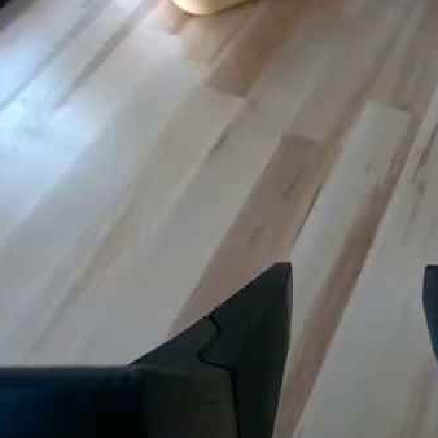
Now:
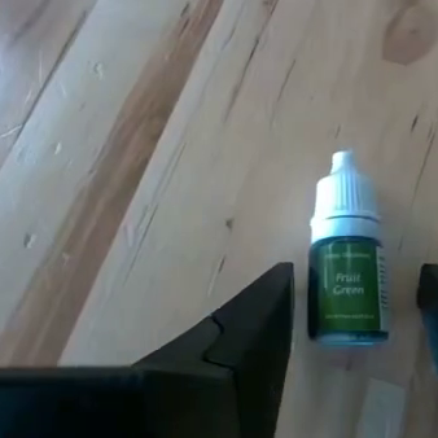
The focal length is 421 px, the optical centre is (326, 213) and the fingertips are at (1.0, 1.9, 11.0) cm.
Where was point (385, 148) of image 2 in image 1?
out of view
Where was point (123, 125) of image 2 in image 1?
[346, 247]
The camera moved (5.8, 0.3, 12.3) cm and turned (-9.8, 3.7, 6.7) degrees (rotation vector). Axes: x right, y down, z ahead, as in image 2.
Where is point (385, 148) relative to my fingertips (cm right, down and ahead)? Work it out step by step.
In image 1: out of view, so can't triangulate
Estimated depth ≈ 12.3 cm
Right of the camera = (x − centre x) × depth ÷ focal length = (385 − 326) × 12.3 ÷ 421 = 1.7 cm
Down from the camera = (y − centre y) × depth ÷ focal length = (148 − 213) × 12.3 ÷ 421 = -1.9 cm
From the fingertips = (right, down, depth) − fingertips = (1.7, -1.9, 12.3) − (1.0, 1.9, 11.0) = (0.7, -3.8, 1.3) cm
Between the fingers? no
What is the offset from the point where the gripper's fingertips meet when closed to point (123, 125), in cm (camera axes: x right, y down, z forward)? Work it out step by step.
In image 1: (346, 247)
Lens distortion: small
Without the rotation = (346, 247) rotated by (9.8, -3.7, -6.7) degrees = (318, 174)
Disparity in x = 318 − 123 = 195 px
Pixels from centre = 318 − 326 = -8 px
Depth = (focal length × move right − pixels from centre × move ahead) ÷ disparity = (421 × 5.8 − (-8) × 12.3) ÷ 195 = (2441.8 − (-98.4)) ÷ 195 = 2540.2 ÷ 195 = 13.0 cm
Right of the camera = (x − centre x) × depth ÷ focal length = (123 − 326) × 13.0 ÷ 421 = -6.3 cm
Down from the camera = (y − centre y) × depth ÷ focal length = (125 − 213) × 13.0 ÷ 421 = -2.7 cm
From the fingertips = (right, down, depth) − fingertips = (-6.3, -2.7, 13.0) − (1.0, 1.9, 11.0) = (-7.3, -4.6, 2.0) cm
Between the fingers? no
